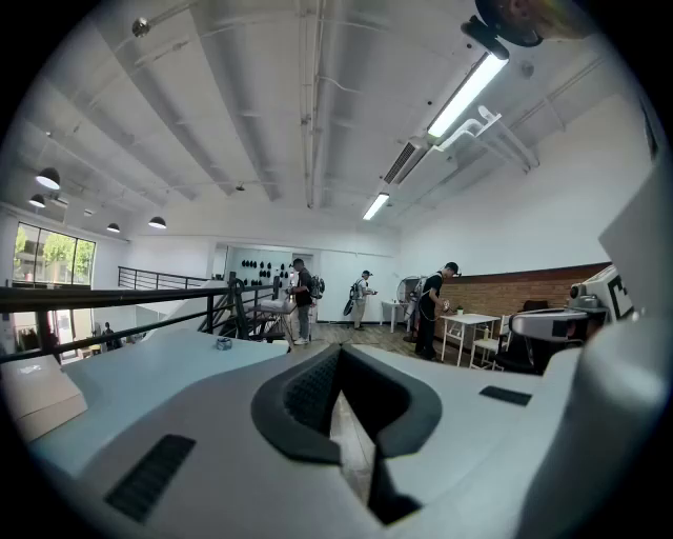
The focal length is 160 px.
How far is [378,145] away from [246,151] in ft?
7.625

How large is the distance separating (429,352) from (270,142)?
14.720 feet

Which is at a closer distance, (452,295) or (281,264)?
(452,295)

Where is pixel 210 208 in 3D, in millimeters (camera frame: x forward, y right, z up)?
(4103, -4009, 1913)

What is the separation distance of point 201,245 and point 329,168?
4.427 meters

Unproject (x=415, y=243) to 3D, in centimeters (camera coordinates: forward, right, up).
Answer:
(400.8, 213.7, 68.4)

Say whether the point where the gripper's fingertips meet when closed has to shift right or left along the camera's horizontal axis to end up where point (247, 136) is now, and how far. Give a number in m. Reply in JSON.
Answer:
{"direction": "left", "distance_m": 1.567}

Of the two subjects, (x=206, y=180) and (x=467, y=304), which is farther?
(x=206, y=180)

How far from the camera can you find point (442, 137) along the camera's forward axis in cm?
142.7

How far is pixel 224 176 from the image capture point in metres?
3.284

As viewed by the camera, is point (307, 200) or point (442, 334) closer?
point (442, 334)

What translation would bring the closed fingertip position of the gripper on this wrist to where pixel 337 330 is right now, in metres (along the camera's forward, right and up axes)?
(3.654, -0.003, -1.454)

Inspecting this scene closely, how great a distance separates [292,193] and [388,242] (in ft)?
10.387

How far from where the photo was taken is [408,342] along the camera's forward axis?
297.7 centimetres

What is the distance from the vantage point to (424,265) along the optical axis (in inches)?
143.46

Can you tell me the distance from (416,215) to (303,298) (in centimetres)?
365.6

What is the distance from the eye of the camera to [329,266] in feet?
14.750

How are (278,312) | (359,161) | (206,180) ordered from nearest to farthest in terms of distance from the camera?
(278,312) < (359,161) < (206,180)

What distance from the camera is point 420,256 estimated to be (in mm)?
3811

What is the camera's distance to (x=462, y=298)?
2548mm

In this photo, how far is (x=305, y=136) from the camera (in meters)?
1.986

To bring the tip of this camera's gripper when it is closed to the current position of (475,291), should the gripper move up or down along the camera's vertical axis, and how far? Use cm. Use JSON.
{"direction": "down", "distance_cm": 33.8}

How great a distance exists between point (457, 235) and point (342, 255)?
2945 millimetres

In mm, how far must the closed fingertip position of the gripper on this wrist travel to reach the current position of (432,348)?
2763

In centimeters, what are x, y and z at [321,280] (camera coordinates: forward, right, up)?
(302.4, -29.9, -22.3)

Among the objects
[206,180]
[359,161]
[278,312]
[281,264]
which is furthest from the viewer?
[281,264]

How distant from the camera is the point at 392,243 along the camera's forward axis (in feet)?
15.611
